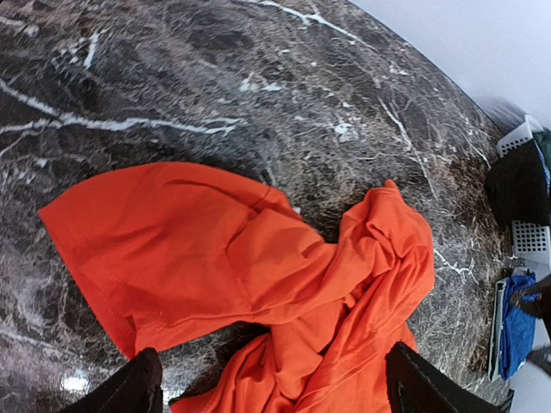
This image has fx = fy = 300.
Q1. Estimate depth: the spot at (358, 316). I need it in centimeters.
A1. 24.9 cm

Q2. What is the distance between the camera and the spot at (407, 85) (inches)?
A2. 15.4 in

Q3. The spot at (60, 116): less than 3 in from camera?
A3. nope

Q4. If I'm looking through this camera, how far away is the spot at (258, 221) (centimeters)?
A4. 20.7 cm

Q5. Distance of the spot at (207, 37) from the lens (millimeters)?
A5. 253 mm

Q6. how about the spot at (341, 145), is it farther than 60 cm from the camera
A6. nope

